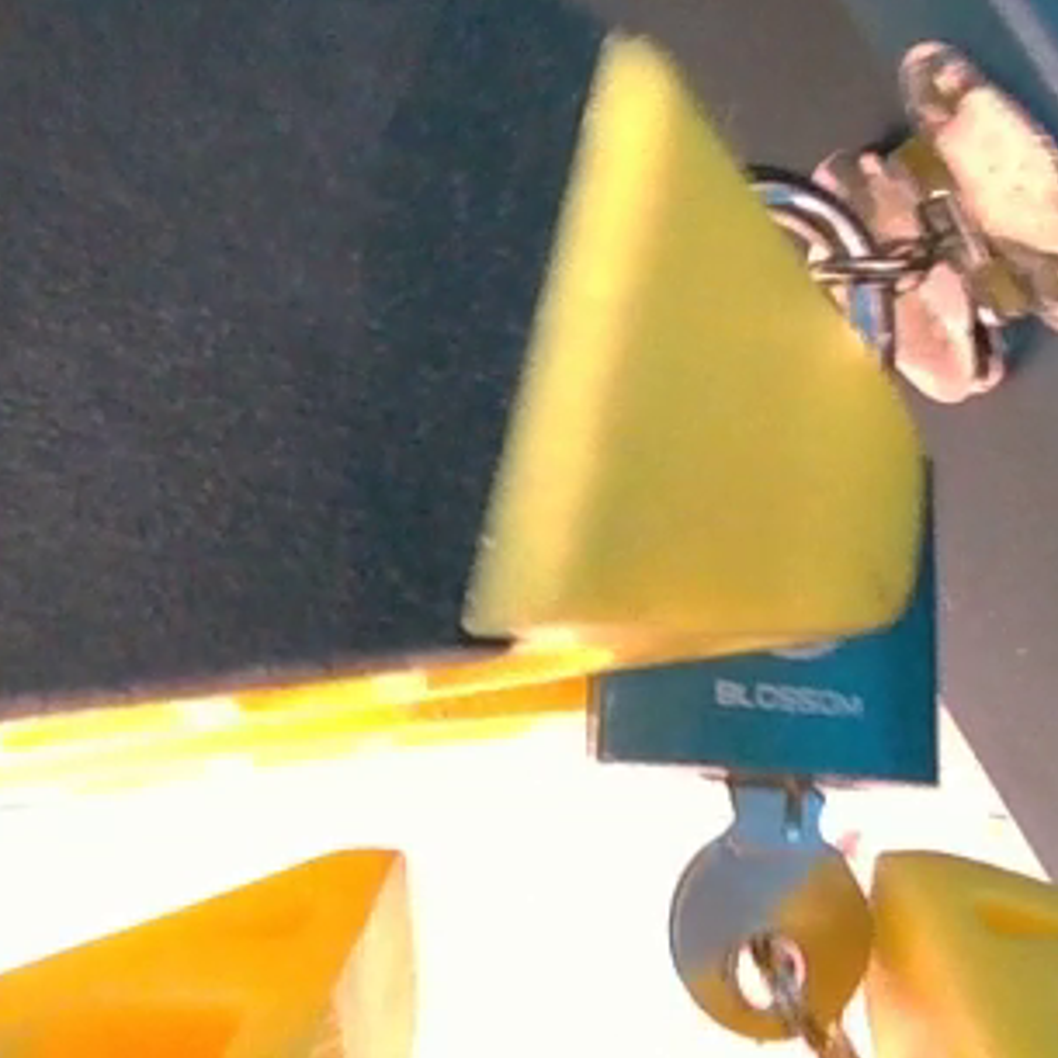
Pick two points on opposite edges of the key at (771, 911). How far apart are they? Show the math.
Real size ≈ 1.6 cm
Endpoints: (766, 1038), (778, 781)
Size in pixels = √((778 - 766)² + (1038 - 781)²) = 257 px
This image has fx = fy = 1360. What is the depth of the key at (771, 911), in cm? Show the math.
Depth = focal length × real size / size in pixels = 1360 × 1.6 / 257 = 8.5 cm
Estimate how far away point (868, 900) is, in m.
0.091
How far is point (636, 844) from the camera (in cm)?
18.4
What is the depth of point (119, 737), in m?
0.072
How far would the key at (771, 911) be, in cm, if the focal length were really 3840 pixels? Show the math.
Depth = focal length × real size / size in pixels = 3840 × 1.6 / 257 = 23.9 cm
